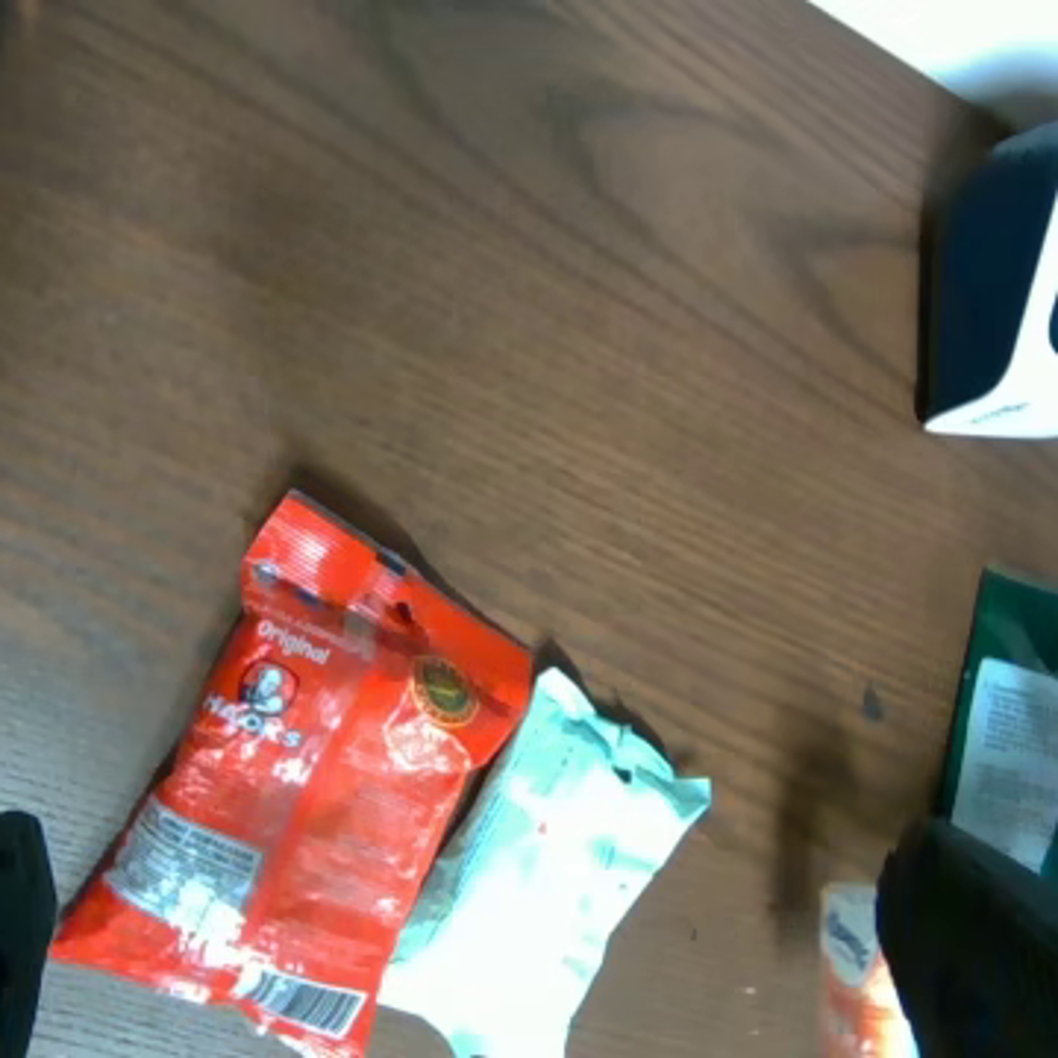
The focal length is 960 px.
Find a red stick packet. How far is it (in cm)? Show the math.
Position in the image: (248, 906)
Edges: (188, 731), (433, 853)
Span in the image = sqrt((433 - 188)^2 + (853 - 731)^2) = 274 px
Physical span: about 9.0 cm
Distance from the camera = focal length * physical span / span in the image = 960 * 9.0 / 274 = 31.5 cm
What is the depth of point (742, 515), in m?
0.39
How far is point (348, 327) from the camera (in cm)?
34.4
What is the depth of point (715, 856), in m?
0.39
